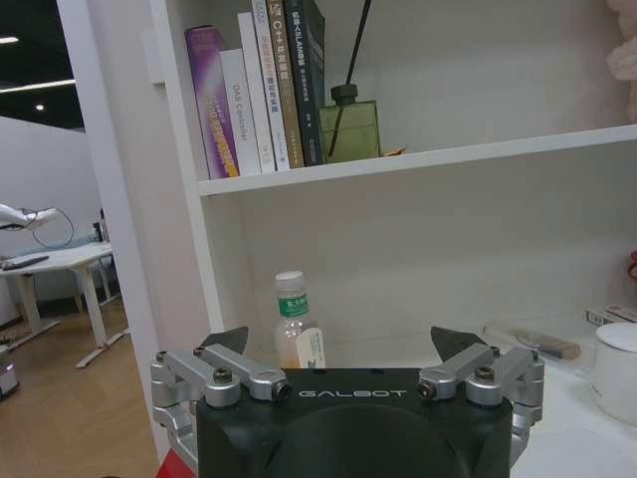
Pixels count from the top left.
Q1. From the camera, how far is the spot at x=93, y=232 (centimetres)? A rough figure will do.
A1. 435 centimeters.

Q2. quick check: the spot at x=465, y=228 or the spot at x=31, y=462 closer to cam?
A2. The spot at x=465, y=228.

Q3. Pick the farther one: the spot at x=614, y=381 or the spot at x=481, y=123.
A3. The spot at x=481, y=123.

Q4. The spot at x=313, y=55 or the spot at x=556, y=207: which one is farther away from the camera?
A4. The spot at x=556, y=207.

